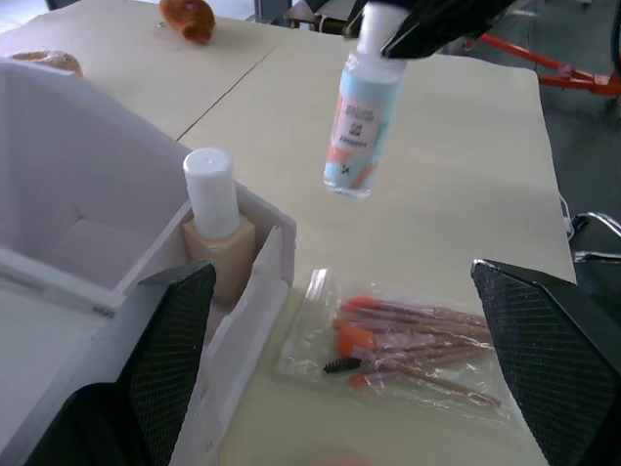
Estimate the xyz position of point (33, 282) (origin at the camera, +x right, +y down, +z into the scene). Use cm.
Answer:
(-9.4, 1.7, 12.9)

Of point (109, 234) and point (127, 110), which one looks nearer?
point (127, 110)

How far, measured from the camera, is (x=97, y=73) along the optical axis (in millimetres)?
499

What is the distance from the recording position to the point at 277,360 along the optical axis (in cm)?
24.2

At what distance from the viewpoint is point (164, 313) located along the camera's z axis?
2.76 inches

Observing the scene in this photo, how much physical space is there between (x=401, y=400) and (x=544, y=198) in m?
0.255

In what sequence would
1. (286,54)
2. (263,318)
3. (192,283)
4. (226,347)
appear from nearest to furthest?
(192,283)
(226,347)
(263,318)
(286,54)

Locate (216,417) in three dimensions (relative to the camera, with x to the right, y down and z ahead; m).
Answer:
(-0.044, 0.087, 0.180)

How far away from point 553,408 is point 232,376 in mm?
168

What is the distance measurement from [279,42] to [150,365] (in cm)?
64.0

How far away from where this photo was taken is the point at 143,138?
216mm

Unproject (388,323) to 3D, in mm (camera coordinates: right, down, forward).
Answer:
(53, 61, 261)

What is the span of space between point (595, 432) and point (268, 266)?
0.177 meters

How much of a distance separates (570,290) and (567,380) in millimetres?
17

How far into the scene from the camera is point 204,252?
20.7 cm

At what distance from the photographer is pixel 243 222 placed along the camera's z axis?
0.734 feet

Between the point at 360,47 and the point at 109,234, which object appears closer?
the point at 360,47

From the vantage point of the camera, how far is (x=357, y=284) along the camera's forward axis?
0.935 ft

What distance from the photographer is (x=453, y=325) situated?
0.260 meters

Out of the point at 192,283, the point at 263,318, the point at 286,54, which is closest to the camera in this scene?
the point at 192,283

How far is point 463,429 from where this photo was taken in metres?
0.216

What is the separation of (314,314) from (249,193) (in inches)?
3.76
